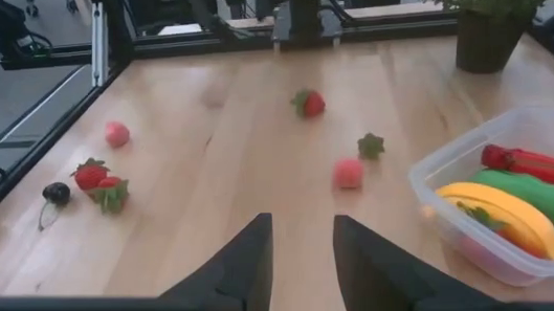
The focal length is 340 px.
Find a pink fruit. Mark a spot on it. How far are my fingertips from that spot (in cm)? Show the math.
Where the fingertips would meet: at (302, 240), depth ≈ 10.9 cm
Pink fruit: at (348, 172), depth ≈ 33.1 cm
Ahead = object depth − fingertip depth = 33.1 − 10.9 = 22.2 cm
Right of the fingertips ≈ 6.6 cm
Down from the fingertips ≈ -2.9 cm
Total distance = √(ahead² + right² + down²) = √(22.2² + 6.6² + (-2.9)²) = 23.3 cm
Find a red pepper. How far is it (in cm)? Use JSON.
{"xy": [522, 161], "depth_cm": 29.7}
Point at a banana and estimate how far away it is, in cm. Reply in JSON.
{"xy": [529, 229], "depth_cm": 24.6}
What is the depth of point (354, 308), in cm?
8.7
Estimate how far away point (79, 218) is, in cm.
35.7
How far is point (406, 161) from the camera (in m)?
0.361
